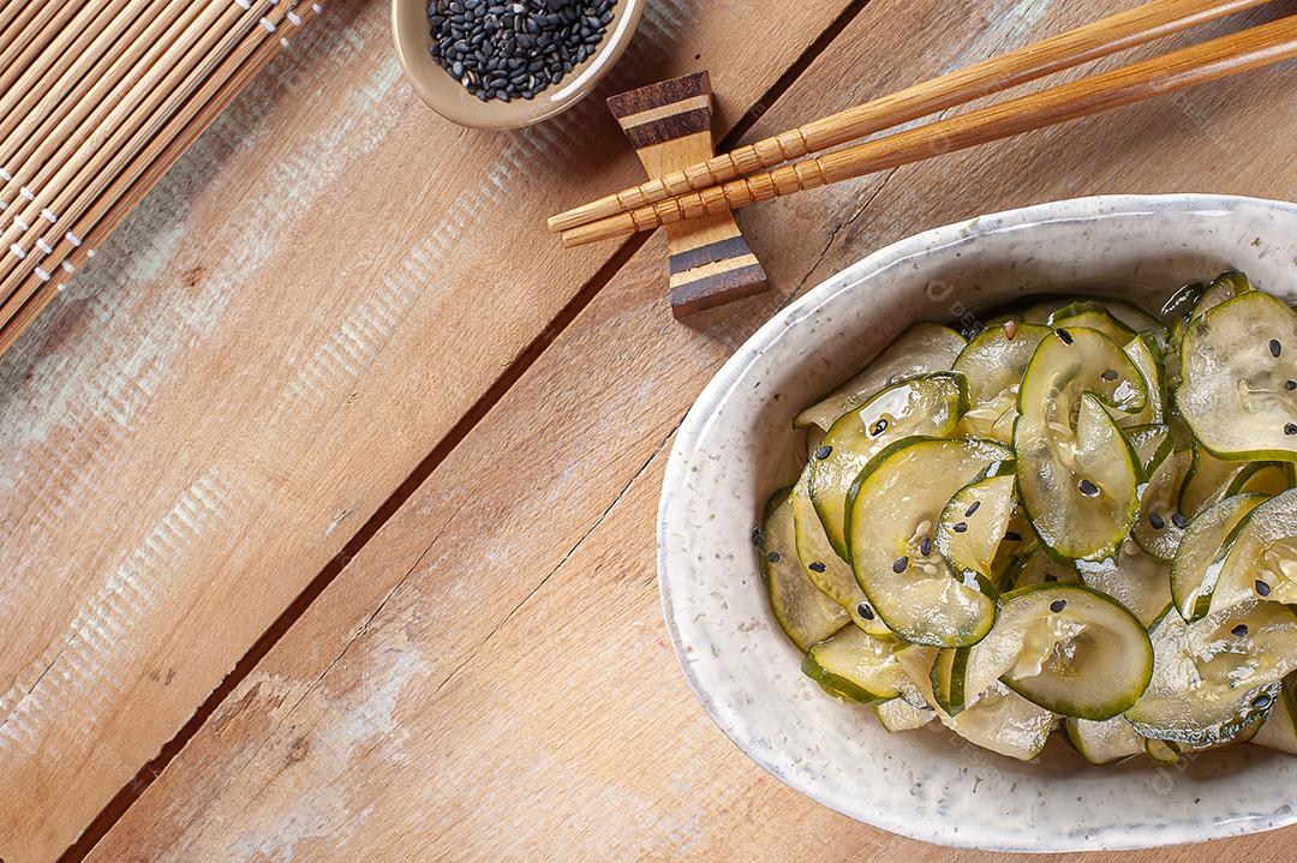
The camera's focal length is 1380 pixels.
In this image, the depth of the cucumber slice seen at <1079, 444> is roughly 273 millimeters.
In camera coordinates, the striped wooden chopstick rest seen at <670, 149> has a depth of 329 millimeters.
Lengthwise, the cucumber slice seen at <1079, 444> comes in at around 46 millimeters.
